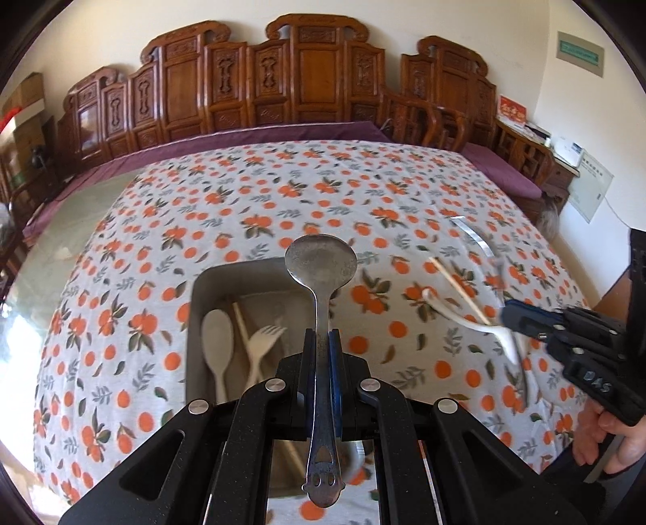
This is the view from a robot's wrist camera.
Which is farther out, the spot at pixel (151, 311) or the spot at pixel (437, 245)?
the spot at pixel (437, 245)
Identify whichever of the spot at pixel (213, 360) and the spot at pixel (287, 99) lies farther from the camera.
the spot at pixel (287, 99)
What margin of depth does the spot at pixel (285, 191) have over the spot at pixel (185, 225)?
67 mm
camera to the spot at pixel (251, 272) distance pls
248 mm
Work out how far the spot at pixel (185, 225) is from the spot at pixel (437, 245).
403 mm
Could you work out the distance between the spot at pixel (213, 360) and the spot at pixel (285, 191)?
316 mm
